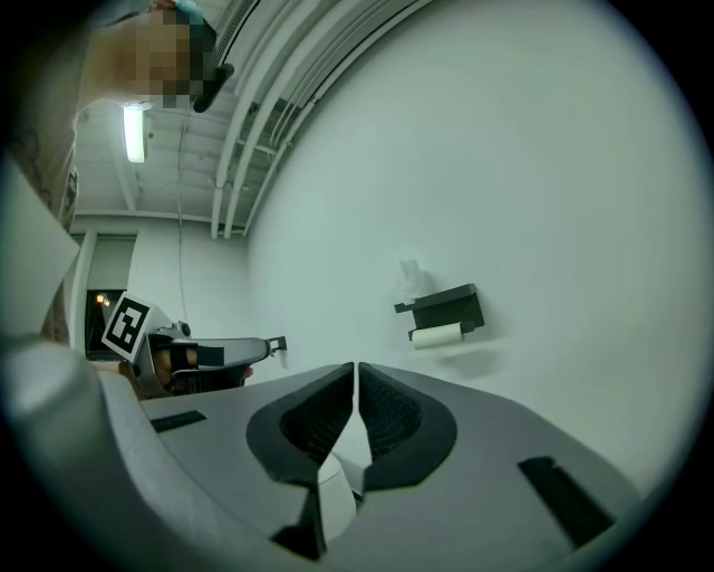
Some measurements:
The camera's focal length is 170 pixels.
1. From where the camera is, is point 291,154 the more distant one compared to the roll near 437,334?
Yes
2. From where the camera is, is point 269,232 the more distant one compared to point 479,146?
Yes
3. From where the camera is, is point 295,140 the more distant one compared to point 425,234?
Yes
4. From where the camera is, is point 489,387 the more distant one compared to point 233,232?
No
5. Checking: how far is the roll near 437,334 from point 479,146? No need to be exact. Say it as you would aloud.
Four hundred seventy-one millimetres
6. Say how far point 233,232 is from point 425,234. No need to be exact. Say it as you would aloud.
Two thousand three hundred sixty-four millimetres
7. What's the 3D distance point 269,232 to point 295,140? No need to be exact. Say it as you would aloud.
Eight hundred nineteen millimetres
